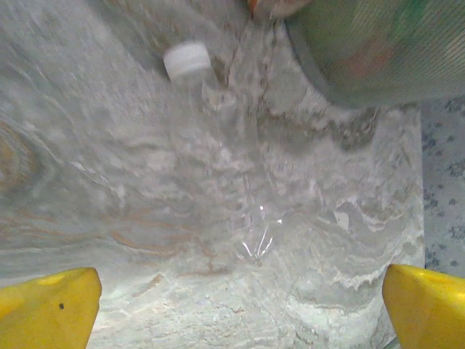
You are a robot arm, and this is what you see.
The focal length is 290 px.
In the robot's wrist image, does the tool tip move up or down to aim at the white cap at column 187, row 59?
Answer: up
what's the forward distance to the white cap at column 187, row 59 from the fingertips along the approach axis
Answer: 5.5 inches
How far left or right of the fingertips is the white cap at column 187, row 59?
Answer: left: 1.4 inches
